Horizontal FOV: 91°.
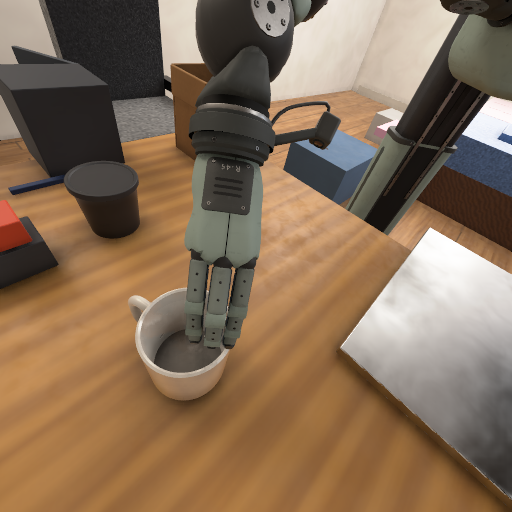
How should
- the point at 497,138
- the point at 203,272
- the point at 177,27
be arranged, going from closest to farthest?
the point at 203,272 → the point at 497,138 → the point at 177,27

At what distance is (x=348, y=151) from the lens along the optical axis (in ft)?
6.194

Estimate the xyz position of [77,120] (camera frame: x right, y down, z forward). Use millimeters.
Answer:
(-316, -240, 444)

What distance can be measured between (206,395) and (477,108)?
976 mm

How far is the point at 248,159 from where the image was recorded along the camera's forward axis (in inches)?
7.31

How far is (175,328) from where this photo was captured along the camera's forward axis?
310mm

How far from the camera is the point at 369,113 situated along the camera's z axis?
13.205 ft

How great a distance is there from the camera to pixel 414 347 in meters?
0.354

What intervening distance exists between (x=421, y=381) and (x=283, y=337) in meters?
0.183

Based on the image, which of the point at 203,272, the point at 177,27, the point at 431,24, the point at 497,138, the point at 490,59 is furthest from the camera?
the point at 431,24

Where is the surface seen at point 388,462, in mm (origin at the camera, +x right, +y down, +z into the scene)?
(143, 222, 270)

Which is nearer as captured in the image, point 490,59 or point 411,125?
point 490,59

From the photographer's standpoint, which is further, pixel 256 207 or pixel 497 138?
pixel 497 138

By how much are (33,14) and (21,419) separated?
95.51 inches

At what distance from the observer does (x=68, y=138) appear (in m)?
0.450

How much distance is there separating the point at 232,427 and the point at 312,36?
14.569 feet

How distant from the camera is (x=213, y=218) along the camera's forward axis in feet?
0.573

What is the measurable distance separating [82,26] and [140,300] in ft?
4.723

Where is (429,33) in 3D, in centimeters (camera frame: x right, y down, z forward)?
(265.7, -340.7, 383.9)

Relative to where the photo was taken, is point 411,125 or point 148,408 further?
point 411,125

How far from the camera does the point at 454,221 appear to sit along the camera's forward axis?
7.201ft

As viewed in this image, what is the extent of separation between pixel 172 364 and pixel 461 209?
104.78 inches

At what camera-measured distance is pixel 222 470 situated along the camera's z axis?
241 mm
